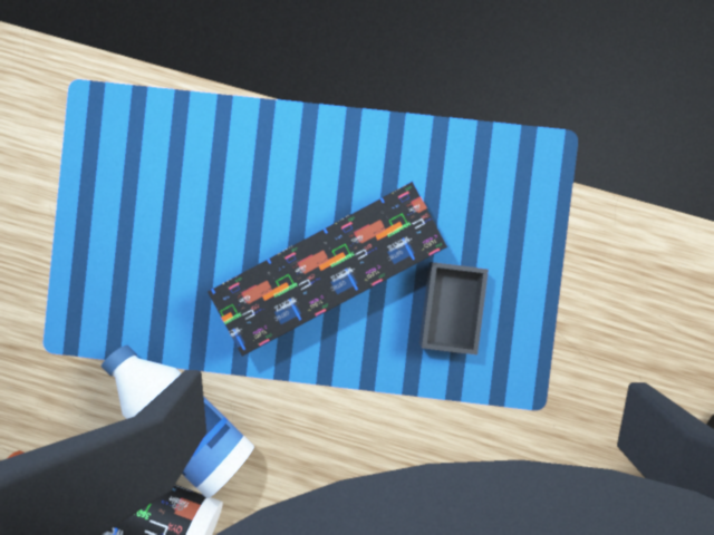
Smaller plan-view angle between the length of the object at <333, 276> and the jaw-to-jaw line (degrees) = 29
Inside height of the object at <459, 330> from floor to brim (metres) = 0.02
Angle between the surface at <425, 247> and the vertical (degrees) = 90
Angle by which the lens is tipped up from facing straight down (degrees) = 2
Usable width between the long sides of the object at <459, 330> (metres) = 0.05
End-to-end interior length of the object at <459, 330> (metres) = 0.08
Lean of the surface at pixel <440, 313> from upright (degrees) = 90
